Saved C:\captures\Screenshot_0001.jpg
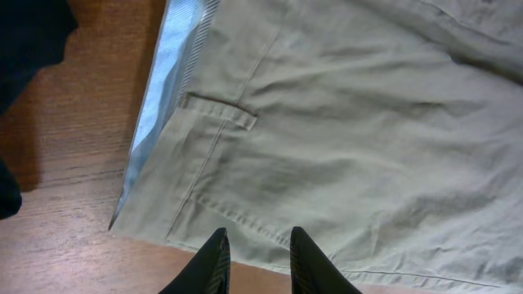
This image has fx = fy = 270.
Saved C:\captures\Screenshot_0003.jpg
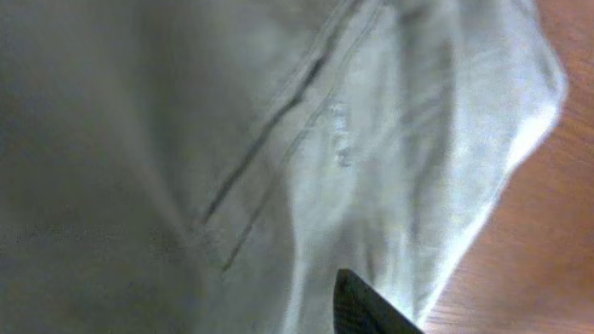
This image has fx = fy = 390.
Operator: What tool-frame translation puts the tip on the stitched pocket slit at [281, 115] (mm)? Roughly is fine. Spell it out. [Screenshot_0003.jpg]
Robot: right: eighteen millimetres, up: one millimetre, forward: one hundred eighteen millimetres
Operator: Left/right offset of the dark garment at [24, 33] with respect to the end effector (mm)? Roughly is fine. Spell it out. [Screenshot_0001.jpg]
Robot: left: one hundred seventeen millimetres
